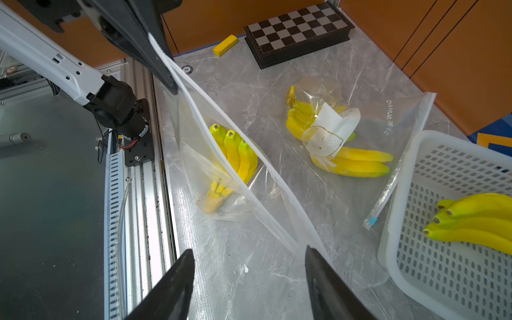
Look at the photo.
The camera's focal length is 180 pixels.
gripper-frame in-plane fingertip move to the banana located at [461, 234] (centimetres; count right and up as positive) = [36, -16]
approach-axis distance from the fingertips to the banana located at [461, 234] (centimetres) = 16
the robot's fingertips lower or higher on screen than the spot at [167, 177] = lower
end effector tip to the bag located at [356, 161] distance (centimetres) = 37
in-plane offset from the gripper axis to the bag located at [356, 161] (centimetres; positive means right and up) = [22, -9]
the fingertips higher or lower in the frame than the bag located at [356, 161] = lower
